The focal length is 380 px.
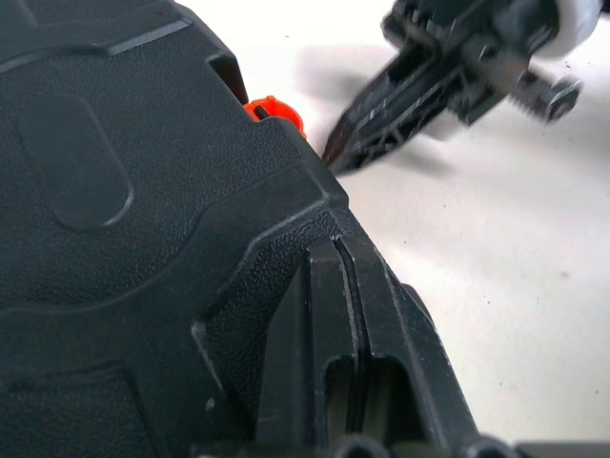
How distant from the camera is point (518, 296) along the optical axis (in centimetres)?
15.0

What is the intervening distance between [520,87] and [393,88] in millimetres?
50

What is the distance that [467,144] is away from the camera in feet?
0.60

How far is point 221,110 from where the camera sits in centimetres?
12.1

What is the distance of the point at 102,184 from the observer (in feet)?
0.35

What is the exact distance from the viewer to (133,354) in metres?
0.09

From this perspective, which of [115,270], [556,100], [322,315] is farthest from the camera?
[556,100]

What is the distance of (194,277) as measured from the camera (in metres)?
0.10

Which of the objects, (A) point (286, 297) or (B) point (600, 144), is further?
(B) point (600, 144)

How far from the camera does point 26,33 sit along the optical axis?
129 mm

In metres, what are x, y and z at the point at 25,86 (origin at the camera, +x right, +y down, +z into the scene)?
(-0.090, -0.047, 0.120)

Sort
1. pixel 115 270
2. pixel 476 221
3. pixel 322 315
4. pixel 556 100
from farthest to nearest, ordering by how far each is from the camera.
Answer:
pixel 476 221, pixel 556 100, pixel 115 270, pixel 322 315

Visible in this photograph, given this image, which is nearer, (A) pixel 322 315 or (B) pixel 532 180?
(A) pixel 322 315

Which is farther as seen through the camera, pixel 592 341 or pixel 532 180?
pixel 532 180

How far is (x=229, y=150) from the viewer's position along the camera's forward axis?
11.5 cm

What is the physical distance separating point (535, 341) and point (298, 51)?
183 millimetres

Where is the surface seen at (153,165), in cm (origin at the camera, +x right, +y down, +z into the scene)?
(-4.5, -1.9, 11.1)

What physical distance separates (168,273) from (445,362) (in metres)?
0.07

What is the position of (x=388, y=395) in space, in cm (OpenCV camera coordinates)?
(1.4, 2.7, 6.2)

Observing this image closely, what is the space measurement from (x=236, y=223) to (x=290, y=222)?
0.01 metres

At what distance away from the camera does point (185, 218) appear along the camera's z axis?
0.345 feet

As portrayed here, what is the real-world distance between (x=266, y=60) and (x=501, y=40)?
118mm

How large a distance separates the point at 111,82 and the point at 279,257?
0.08 m
